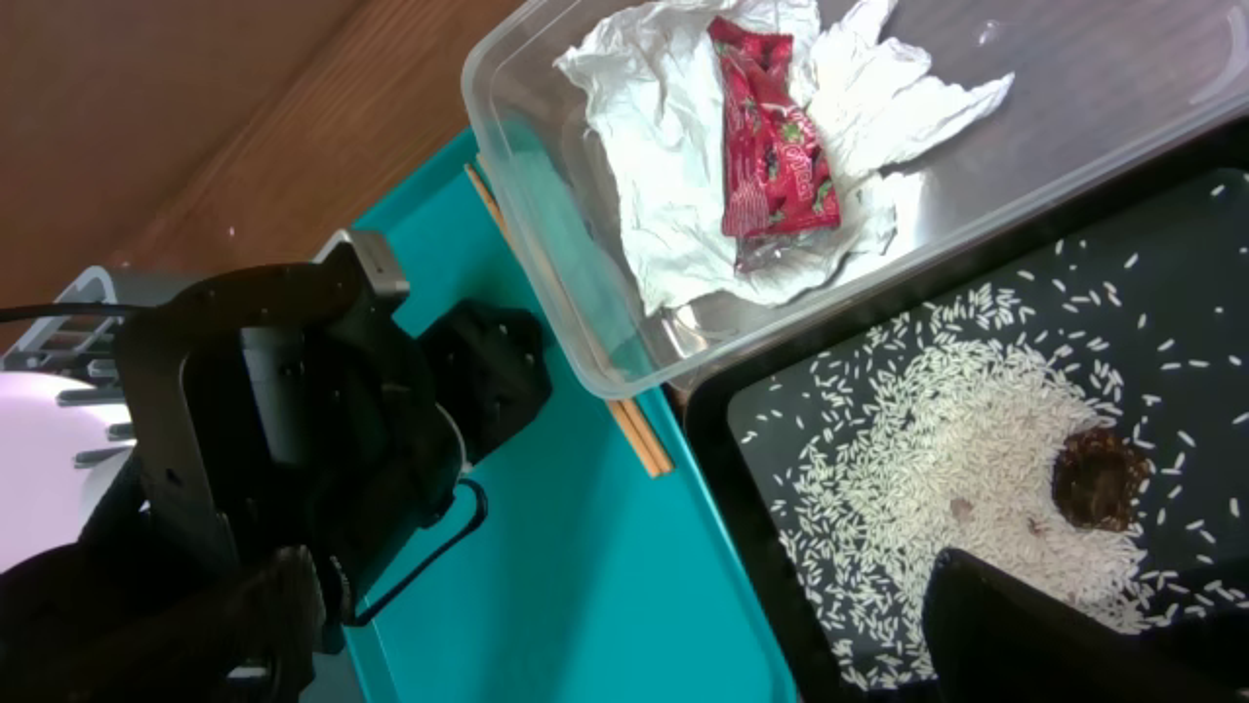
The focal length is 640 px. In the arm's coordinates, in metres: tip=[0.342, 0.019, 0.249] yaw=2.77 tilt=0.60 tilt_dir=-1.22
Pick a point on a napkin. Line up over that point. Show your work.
Napkin: at (644, 135)
Where the gripper would land: (826, 422)
Offset right in the picture ≈ -0.095 m
Offset up in the picture ≈ 0.156 m
Picture right, in the arm's axes = (cos(yaw), sin(yaw)) = (cos(2.77), sin(2.77)) = (-0.932, 0.363)
Picture up, in the arm's axes = (-sin(yaw), cos(yaw)) = (-0.363, -0.932)
Move = offset right × picture right + offset up × picture up = -0.095 × (-0.932, 0.363) + 0.156 × (-0.363, -0.932) = (0.032, -0.180) m
New position = tip + move = (0.342, 0.019) + (0.032, -0.180) = (0.374, -0.161) m
Distance to move = √(0.032² + (-0.180)²) = 0.183 m
Lined up to begin with (within 0.02 m)? 0.183 ≥ 0.02, so no
